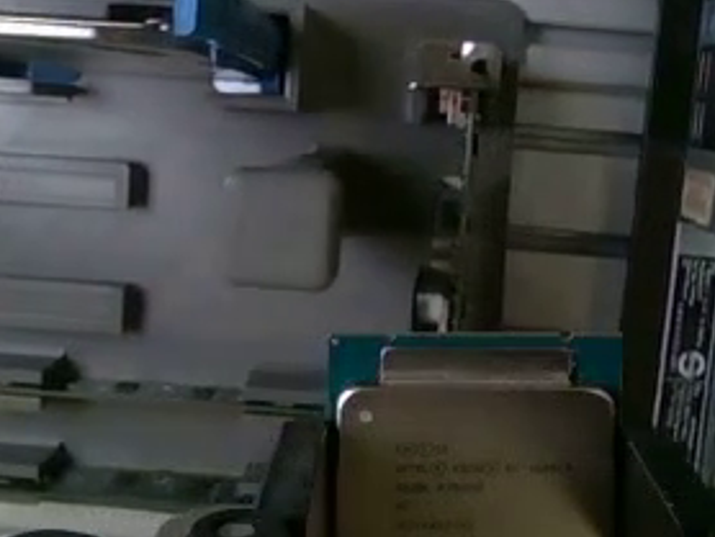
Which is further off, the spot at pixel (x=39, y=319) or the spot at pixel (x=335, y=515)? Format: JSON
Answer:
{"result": "spot at pixel (x=39, y=319)"}
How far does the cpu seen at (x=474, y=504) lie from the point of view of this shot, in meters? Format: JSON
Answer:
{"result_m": 0.138}
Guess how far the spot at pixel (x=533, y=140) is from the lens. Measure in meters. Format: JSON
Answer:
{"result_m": 0.383}
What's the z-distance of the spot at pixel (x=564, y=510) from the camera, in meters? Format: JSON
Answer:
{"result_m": 0.138}
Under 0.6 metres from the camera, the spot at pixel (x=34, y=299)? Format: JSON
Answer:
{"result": true}
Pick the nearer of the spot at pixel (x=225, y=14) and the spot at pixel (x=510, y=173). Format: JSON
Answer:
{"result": "spot at pixel (x=225, y=14)"}
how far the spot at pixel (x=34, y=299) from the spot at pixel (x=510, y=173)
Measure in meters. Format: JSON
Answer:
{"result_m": 0.184}
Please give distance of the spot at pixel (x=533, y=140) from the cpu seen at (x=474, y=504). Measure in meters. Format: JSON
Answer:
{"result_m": 0.263}
